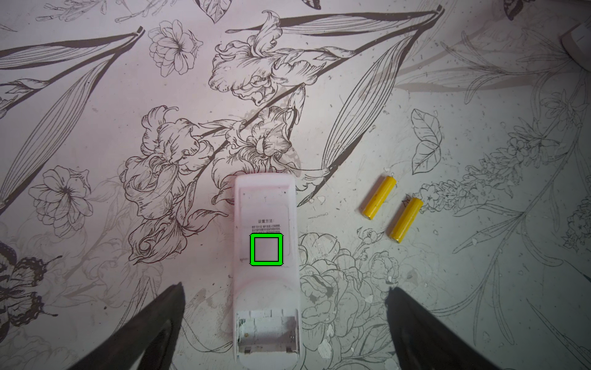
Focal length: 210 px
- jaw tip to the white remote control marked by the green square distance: 8 cm.
